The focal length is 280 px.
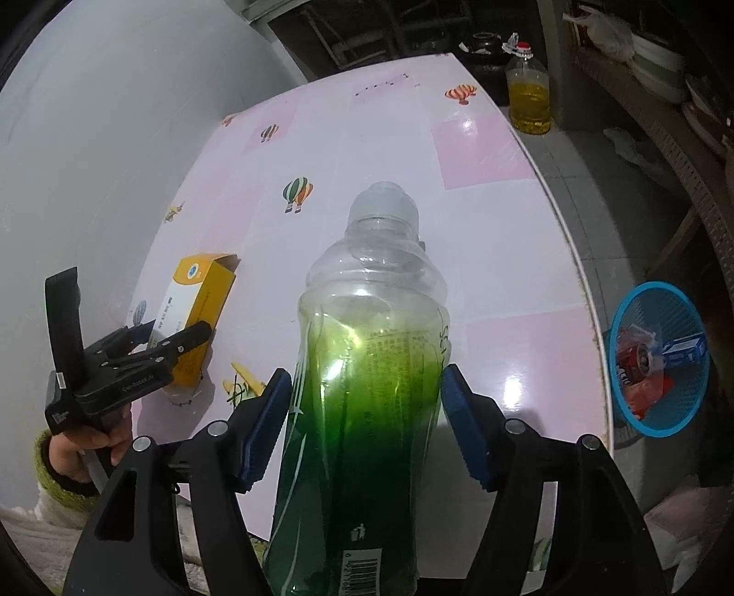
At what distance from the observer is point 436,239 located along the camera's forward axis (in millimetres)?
188

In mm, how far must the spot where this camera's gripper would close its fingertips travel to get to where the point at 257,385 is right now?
113

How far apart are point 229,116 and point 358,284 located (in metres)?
0.787

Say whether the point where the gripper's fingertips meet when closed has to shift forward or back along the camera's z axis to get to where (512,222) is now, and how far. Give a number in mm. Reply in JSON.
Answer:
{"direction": "forward", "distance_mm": 41}

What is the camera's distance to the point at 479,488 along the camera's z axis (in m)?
0.116

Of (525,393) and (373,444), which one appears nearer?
(373,444)

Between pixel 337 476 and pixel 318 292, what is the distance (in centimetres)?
7.5

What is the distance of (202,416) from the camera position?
20.8cm

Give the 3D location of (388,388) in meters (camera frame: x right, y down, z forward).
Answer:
(0.009, 0.033, 0.104)

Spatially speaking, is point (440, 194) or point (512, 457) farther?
point (440, 194)

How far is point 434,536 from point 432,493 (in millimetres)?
28

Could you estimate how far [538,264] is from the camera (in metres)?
0.152

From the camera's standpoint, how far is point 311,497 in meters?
0.088

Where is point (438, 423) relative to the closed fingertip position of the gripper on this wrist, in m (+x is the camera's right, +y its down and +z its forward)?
(0.039, 0.030, 0.010)

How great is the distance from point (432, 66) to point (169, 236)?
50.8 centimetres

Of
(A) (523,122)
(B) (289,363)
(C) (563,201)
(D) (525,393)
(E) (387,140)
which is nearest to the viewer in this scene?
(D) (525,393)

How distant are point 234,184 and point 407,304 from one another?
0.362 m

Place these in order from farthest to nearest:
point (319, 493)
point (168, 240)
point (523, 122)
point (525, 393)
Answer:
1. point (523, 122)
2. point (168, 240)
3. point (525, 393)
4. point (319, 493)

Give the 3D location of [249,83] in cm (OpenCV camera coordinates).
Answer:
(-38.6, -72.3, 66.1)

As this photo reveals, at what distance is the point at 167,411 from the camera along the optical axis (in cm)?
23.0

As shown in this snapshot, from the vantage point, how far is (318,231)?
238mm

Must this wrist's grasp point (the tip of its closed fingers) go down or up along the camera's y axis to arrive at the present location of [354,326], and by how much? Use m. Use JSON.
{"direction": "up", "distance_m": 0.027}

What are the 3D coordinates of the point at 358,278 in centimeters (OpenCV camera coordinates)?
(-0.3, -1.0, 11.8)

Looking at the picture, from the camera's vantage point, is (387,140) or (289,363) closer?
(289,363)

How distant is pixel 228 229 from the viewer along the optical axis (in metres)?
0.307

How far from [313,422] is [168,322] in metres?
0.204

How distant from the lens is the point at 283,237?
0.833 feet
